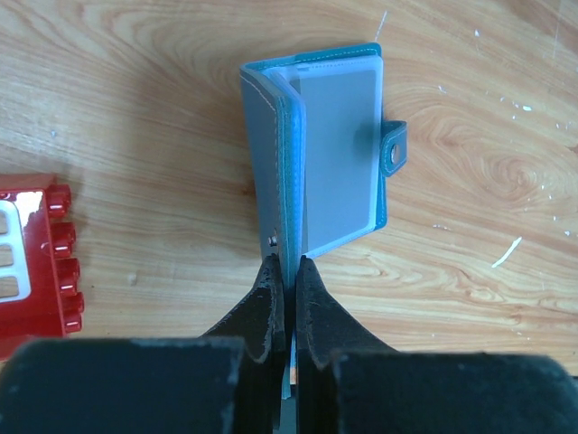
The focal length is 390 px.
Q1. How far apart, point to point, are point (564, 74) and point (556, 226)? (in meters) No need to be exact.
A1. 0.12 meters.

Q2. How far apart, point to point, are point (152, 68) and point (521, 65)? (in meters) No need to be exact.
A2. 0.23 meters.

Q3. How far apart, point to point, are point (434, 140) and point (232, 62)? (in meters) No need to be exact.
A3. 0.13 meters.

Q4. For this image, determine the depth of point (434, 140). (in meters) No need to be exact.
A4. 0.24 meters.

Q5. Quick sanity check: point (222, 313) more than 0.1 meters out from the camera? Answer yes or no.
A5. Yes.

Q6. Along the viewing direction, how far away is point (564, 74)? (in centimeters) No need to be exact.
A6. 27 centimeters.

